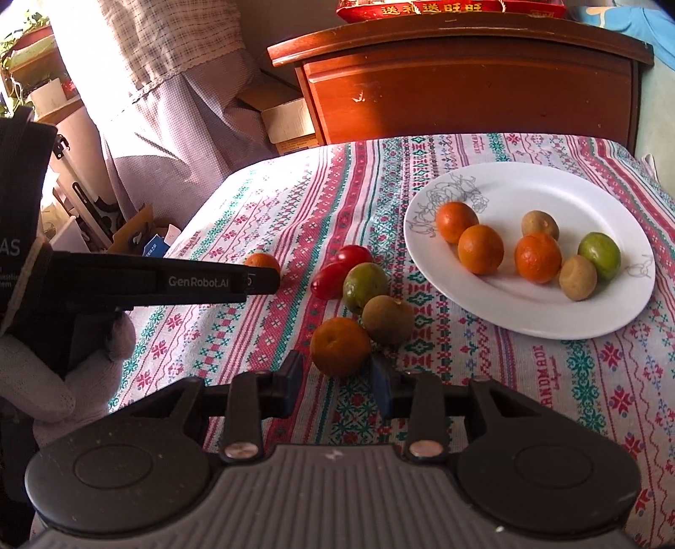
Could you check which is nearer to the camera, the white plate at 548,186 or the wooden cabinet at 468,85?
The white plate.

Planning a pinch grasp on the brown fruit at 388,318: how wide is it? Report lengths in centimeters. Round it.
3 cm.

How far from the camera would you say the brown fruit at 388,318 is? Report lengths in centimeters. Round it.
16 cm.

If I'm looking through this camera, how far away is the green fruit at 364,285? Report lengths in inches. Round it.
7 in.

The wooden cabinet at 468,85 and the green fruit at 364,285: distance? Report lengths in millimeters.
285 mm.

